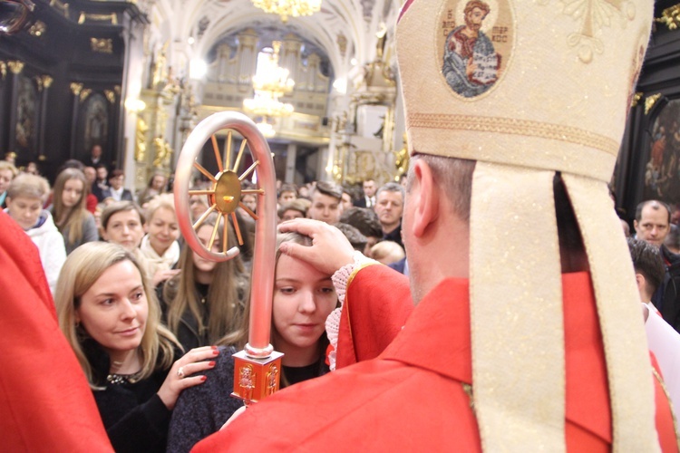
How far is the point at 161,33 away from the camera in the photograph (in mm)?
19516

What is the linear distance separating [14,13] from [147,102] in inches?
651

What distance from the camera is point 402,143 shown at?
50.4ft

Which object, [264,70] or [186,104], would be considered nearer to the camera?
[264,70]

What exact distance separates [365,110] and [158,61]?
6109mm

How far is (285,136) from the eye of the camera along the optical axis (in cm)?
2961

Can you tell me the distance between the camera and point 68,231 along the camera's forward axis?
4848 millimetres

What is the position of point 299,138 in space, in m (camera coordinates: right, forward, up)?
(-2.02, 30.08, 4.43)

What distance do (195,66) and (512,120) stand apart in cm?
2753

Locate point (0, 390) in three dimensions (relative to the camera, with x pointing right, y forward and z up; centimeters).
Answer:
(-67, 119, -33)

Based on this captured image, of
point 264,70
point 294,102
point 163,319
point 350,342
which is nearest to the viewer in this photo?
point 350,342

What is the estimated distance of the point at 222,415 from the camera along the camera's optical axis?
1.82 m

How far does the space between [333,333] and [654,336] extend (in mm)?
1110

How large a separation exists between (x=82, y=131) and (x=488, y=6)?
558 inches

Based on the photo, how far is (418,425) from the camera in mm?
848

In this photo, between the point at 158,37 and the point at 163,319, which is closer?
the point at 163,319

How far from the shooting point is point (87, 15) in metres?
13.4

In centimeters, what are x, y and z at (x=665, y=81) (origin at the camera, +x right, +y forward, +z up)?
(393, 723, 175)

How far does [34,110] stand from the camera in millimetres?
12664

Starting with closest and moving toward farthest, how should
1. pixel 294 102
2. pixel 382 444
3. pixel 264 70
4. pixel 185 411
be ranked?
pixel 382 444 → pixel 185 411 → pixel 264 70 → pixel 294 102

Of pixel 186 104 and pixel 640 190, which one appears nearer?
pixel 640 190

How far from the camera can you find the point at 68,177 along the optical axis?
5008mm

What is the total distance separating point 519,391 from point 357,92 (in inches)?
687
